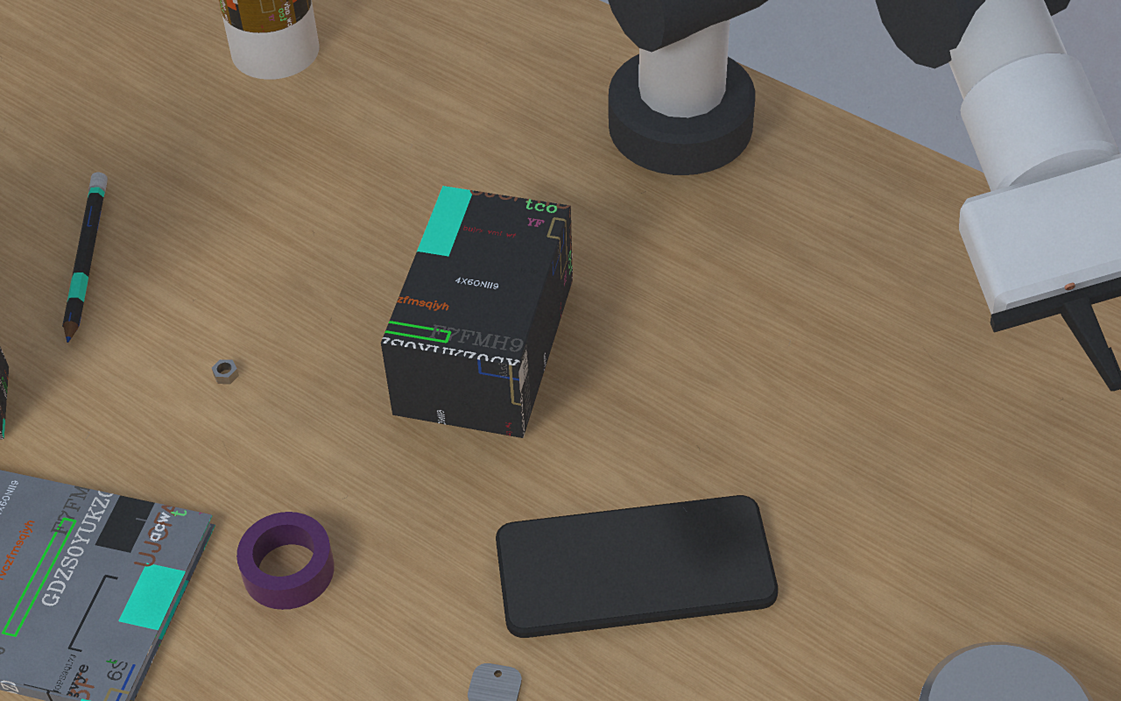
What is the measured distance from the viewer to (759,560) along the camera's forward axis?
0.900 meters

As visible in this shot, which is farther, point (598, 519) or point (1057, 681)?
point (598, 519)

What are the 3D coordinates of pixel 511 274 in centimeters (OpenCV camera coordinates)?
(-2.7, -4.2, 95.5)

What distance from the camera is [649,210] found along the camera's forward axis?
1075 mm

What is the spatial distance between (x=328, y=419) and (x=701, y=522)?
0.724 feet

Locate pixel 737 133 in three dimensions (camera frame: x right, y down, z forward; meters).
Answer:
(0.111, -0.135, 1.081)

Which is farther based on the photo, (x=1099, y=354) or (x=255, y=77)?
(x=255, y=77)

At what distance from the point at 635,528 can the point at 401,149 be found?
0.332 meters

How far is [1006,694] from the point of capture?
2.683 ft

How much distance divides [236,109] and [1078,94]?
21.99 inches

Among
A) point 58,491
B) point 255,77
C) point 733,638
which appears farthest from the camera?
point 255,77

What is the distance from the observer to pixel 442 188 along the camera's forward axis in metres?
0.999

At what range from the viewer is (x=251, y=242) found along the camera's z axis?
1066 millimetres

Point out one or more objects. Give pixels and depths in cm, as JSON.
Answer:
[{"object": "pencil", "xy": [84, 254], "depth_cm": 104.9}, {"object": "nut", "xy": [224, 366], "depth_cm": 99.9}]

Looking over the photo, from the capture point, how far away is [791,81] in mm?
2335

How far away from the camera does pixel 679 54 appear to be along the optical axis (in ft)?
3.408

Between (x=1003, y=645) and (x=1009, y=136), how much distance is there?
24.5 centimetres

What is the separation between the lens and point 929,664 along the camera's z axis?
2.849 feet
